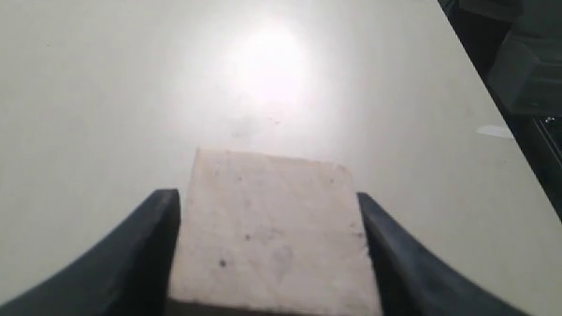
- measured fingertip distance to the tiny pale wooden cube near (272, 269) (metres): 0.034
